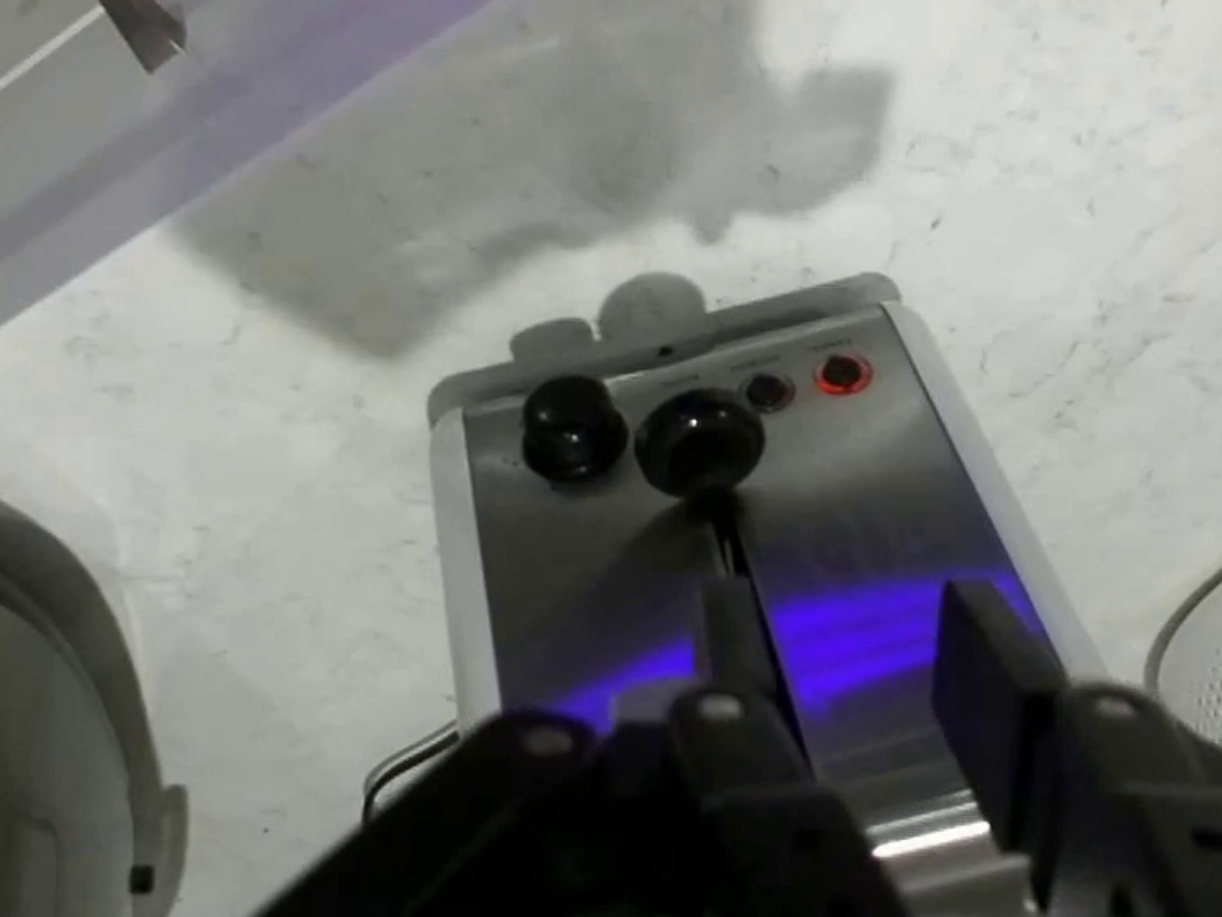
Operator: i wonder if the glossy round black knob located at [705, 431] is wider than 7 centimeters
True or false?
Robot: false
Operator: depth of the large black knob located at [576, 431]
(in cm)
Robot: Somewhere near 31.6 centimeters.
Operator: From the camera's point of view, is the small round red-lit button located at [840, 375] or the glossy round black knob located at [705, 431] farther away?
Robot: My answer is the small round red-lit button.
